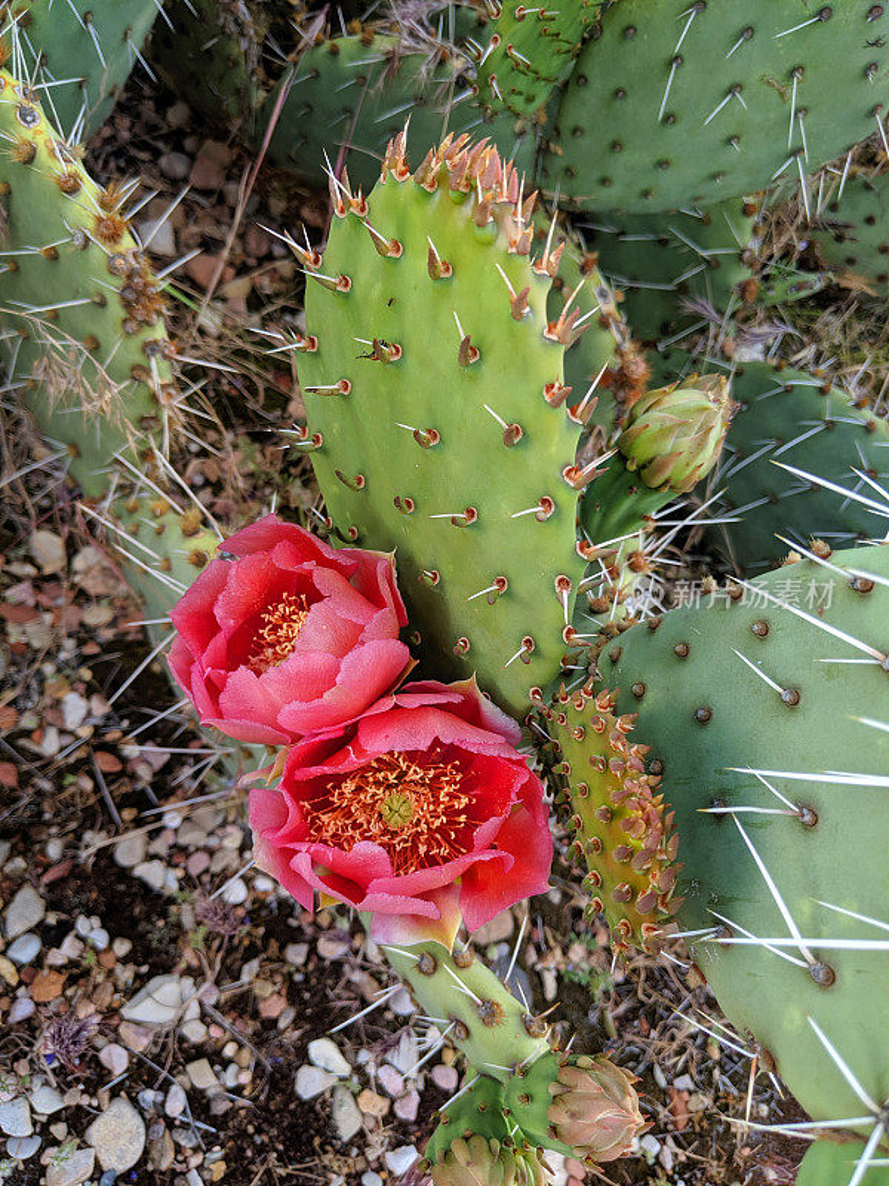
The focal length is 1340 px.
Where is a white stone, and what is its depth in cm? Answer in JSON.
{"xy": [117, 1136], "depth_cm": 41.2}
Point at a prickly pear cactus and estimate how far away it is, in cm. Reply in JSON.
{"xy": [451, 409], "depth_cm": 31.2}
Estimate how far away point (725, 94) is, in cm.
45.4
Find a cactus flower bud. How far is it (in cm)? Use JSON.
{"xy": [677, 432], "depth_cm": 36.0}
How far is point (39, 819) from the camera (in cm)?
44.2
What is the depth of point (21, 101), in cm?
35.6
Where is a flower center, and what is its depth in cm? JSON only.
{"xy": [396, 810], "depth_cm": 31.5}
